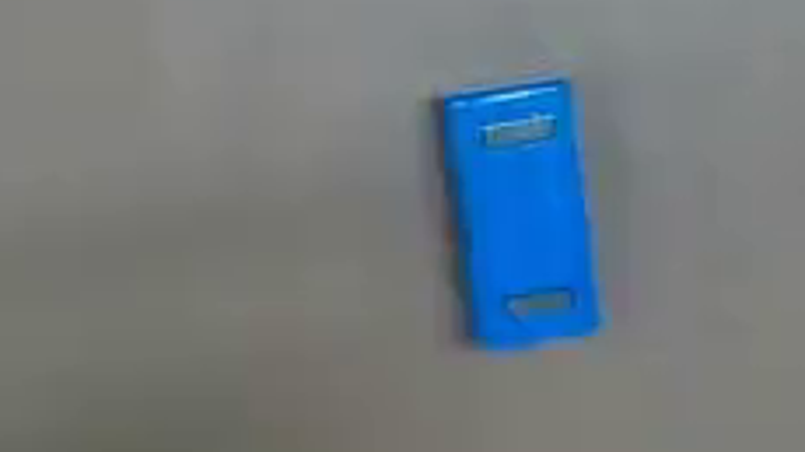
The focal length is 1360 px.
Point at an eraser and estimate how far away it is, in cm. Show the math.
Location: (512, 211)
Edges: (504, 86), (537, 346)
Apparent size = sqrt((537 - 504)**2 + (346 - 86)**2) = 262 px
Physical size ~ 11.1 cm
Distance = focal length * physical size / apparent size = 1360 * 11.1 / 262 = 57.6 cm
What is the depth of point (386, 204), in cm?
58.9
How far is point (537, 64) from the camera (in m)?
0.586
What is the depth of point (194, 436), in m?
0.597
